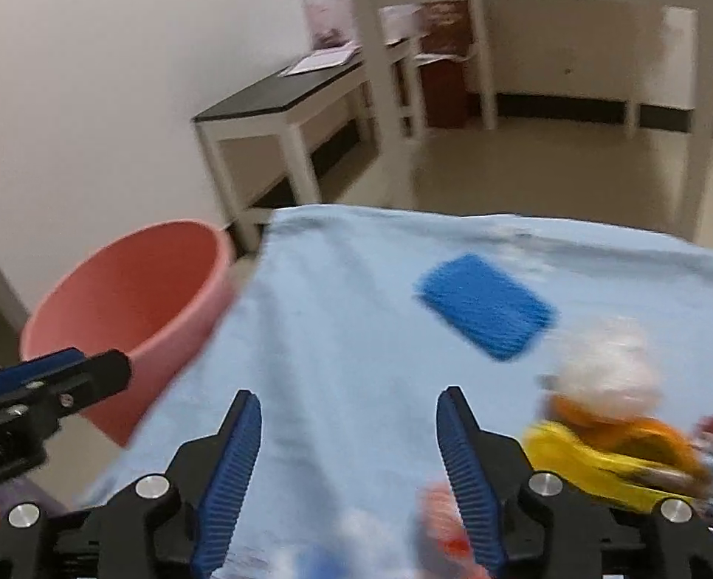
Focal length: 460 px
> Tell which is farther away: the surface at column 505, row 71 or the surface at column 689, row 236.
The surface at column 505, row 71 is further.
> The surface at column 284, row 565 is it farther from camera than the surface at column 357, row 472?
no
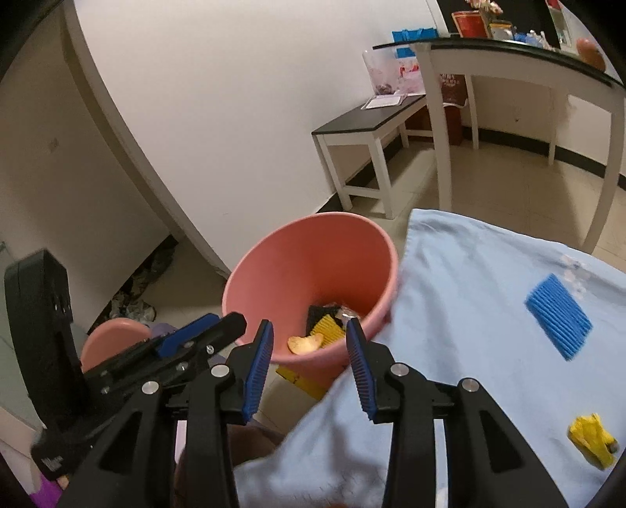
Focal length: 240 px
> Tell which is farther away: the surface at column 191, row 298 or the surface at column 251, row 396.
The surface at column 191, row 298 is further.
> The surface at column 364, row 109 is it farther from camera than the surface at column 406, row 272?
yes
